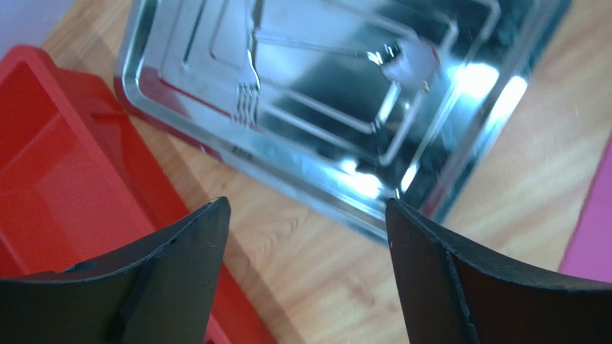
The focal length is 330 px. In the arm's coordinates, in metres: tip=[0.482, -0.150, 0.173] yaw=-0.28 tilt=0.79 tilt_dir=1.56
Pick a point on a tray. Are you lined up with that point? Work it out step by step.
Tray: at (350, 140)
Where the gripper would land if it went straight down: (353, 167)
Offset right in the picture: about -0.003 m
Offset up in the picture: about 0.024 m
Picture right, in the arm's axes = (cos(yaw), sin(yaw)) = (cos(-0.28), sin(-0.28)) = (0.961, -0.276)
Picture up, in the arm's axes = (-sin(yaw), cos(yaw)) = (0.276, 0.961)
Move = offset right * picture right + offset up * picture up = -0.003 * (0.961, -0.276) + 0.024 * (0.276, 0.961) = (0.004, 0.024) m
Target = tip + move = (0.482, -0.150) + (0.004, 0.024) = (0.486, -0.126) m
Distance to move = sqrt(0.004^2 + 0.024^2) = 0.024 m
Lined up (within 0.02 m)? 0.024 >= 0.02, so no
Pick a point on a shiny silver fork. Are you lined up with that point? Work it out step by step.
Shiny silver fork: at (245, 116)
Where the gripper would land if it went straight down: (353, 167)
Offset right in the picture: about -0.105 m
Offset up in the picture: about 0.046 m
Picture right, in the arm's axes = (cos(yaw), sin(yaw)) = (cos(-0.28), sin(-0.28)) = (0.961, -0.276)
Picture up, in the arm's axes = (-sin(yaw), cos(yaw)) = (0.276, 0.961)
Move = offset right * picture right + offset up * picture up = -0.105 * (0.961, -0.276) + 0.046 * (0.276, 0.961) = (-0.088, 0.073) m
Target = tip + move = (0.482, -0.150) + (-0.088, 0.073) = (0.394, -0.077) m
Distance to move = sqrt((-0.088)^2 + 0.073^2) = 0.114 m
Lined up (within 0.02 m)? 0.114 >= 0.02, so no
